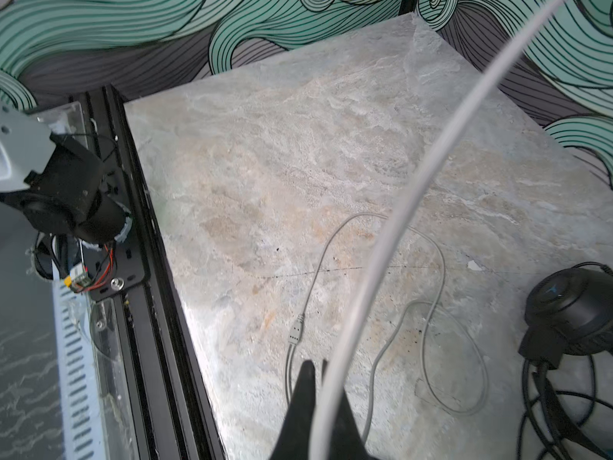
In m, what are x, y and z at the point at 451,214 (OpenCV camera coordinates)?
(0.238, -0.025, 0.415)

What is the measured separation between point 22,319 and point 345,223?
0.451 meters

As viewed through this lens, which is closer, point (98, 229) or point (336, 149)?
point (98, 229)

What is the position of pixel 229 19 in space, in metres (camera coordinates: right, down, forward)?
(-0.159, -0.408, 0.536)

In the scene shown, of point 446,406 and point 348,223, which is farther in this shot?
point 348,223

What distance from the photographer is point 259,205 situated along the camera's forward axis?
1.391ft

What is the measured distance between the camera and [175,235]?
1.328ft

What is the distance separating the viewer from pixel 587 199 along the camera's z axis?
423mm

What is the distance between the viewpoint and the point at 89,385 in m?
0.323

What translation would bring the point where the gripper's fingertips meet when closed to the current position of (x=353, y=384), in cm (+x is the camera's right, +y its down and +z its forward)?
(5.6, 13.0, 22.6)

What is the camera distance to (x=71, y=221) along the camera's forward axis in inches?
12.02

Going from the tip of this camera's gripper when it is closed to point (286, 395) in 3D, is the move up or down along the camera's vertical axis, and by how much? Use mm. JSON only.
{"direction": "down", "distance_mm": 138}

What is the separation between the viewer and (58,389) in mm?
322

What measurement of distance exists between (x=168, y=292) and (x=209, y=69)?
482mm

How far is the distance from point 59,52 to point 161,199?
1.040 feet

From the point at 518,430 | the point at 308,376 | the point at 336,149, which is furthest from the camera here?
the point at 336,149

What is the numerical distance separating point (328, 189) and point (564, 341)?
34.4 centimetres

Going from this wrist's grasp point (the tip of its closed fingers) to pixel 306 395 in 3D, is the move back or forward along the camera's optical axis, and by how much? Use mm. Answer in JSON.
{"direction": "back", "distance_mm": 20}

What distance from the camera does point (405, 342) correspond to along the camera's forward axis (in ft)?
1.112

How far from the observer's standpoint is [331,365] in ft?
0.291

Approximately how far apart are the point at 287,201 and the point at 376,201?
14.7 centimetres

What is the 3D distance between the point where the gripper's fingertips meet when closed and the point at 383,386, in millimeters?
276

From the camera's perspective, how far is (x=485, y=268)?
0.377m

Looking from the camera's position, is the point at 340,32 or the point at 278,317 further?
the point at 340,32

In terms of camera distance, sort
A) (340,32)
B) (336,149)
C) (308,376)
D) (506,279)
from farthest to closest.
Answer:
(340,32) > (336,149) > (506,279) > (308,376)

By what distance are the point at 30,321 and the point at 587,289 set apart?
675 mm

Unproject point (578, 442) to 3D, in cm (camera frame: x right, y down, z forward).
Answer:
(30.6, 22.4, 28.0)
